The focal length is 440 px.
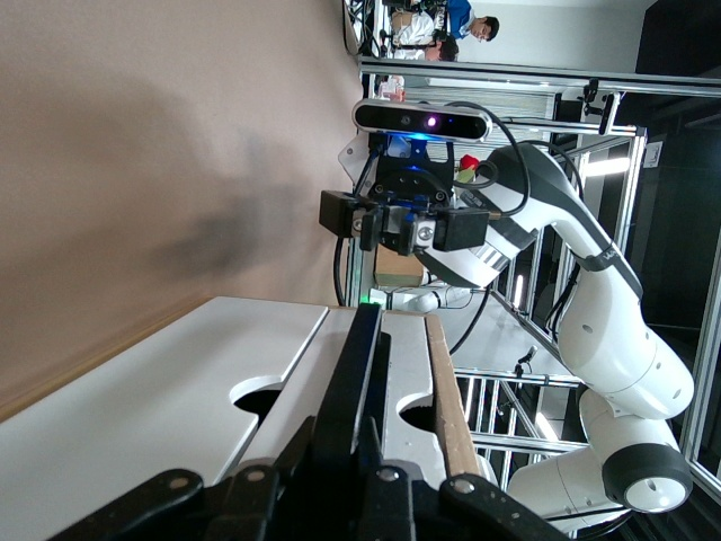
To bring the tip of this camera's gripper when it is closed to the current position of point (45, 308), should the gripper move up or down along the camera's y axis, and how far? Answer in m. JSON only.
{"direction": "up", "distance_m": 0.046}

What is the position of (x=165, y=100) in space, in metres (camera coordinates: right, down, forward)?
(-0.137, -0.120, 0.299)

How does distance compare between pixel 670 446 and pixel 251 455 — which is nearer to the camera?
pixel 251 455

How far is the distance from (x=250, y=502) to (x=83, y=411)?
0.449 ft

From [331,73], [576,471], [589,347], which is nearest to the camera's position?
[589,347]

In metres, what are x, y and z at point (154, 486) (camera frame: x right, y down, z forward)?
(-0.053, 0.054, 0.110)

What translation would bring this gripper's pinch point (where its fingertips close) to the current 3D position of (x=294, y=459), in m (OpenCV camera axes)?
(-0.010, -0.008, -0.036)

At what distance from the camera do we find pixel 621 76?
48.10 inches

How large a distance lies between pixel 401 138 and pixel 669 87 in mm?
1242

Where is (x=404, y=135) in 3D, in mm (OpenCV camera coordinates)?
(36, -123, 386)

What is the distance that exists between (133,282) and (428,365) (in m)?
0.196

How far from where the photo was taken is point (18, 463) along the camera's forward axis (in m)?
0.163

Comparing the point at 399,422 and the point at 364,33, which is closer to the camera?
the point at 399,422

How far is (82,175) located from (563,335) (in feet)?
1.762

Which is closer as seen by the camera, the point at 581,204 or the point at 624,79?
the point at 581,204

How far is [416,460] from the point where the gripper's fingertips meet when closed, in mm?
36

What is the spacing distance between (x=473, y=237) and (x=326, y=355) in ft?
0.610

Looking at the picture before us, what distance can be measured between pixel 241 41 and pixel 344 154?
146 mm

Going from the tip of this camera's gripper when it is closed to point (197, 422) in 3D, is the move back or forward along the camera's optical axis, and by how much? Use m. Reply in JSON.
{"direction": "forward", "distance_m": 0.026}

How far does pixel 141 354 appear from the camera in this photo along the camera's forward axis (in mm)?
257

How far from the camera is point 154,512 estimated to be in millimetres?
101

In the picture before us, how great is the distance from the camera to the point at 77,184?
225 mm

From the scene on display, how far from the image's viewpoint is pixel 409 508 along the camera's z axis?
97 mm

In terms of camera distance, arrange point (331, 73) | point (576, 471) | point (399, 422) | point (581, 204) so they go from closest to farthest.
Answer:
point (399, 422) → point (581, 204) → point (576, 471) → point (331, 73)

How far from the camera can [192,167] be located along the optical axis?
34.7cm

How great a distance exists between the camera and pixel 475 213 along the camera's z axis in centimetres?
37.5

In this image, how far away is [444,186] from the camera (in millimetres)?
395
